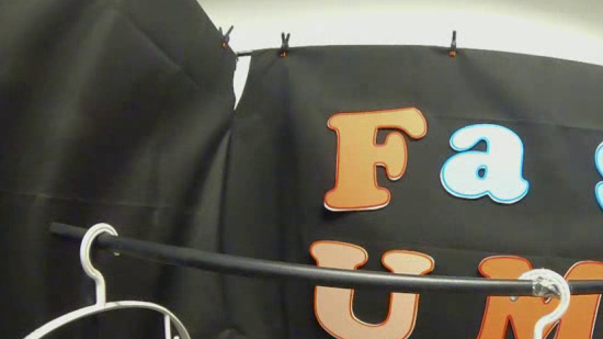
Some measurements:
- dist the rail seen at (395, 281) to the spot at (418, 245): 26.5 in
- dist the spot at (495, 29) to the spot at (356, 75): 23.2 in
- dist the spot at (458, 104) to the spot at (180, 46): 33.9 in
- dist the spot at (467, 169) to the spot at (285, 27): 42.1 in
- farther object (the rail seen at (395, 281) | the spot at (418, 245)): the spot at (418, 245)
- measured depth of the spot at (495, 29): 43.7 in
